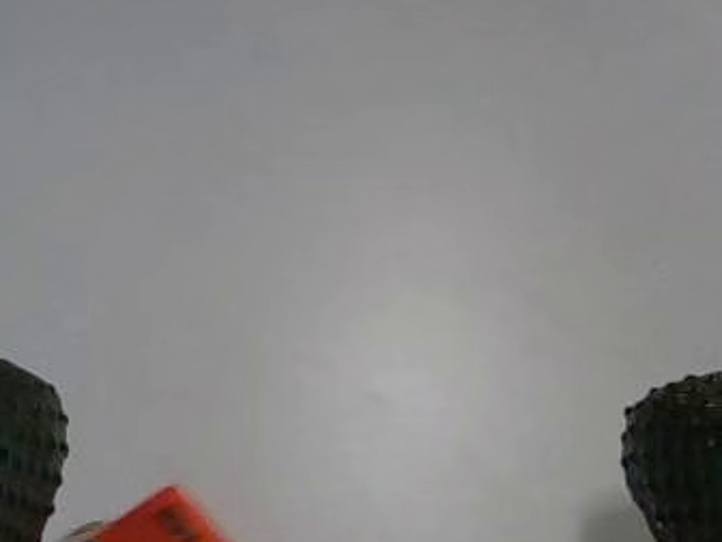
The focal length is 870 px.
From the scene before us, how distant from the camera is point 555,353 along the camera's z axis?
170 mm

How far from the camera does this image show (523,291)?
0.185m

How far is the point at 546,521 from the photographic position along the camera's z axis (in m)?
0.140

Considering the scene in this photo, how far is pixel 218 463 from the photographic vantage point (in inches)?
6.03

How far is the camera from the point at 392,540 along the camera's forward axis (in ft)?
0.459

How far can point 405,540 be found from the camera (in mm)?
140

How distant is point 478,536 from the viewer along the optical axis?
13.9 cm
